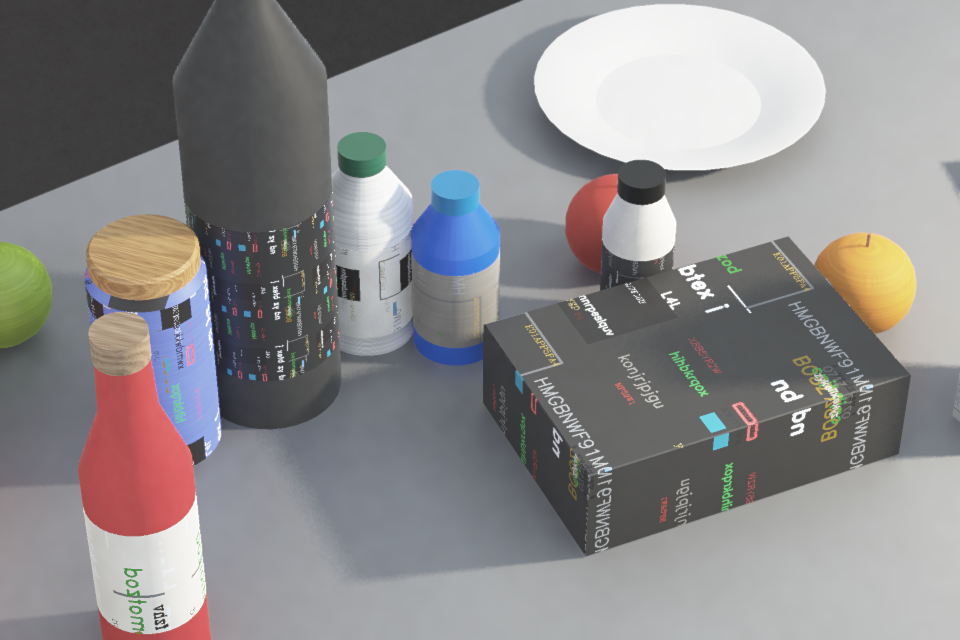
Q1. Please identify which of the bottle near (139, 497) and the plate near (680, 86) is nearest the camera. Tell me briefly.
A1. That would be the bottle.

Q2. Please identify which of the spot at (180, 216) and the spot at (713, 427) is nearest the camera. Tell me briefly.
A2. That would be the spot at (713, 427).

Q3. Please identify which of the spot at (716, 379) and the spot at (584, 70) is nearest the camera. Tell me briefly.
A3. That would be the spot at (716, 379).

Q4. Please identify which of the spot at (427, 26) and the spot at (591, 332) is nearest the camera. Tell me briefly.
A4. That would be the spot at (591, 332).

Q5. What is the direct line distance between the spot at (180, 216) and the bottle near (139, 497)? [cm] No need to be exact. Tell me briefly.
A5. Around 44 cm, point to point.

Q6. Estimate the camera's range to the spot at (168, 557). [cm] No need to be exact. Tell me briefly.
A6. Around 128 cm.

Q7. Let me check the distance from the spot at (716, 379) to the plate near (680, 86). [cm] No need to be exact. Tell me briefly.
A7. I get 40 cm.

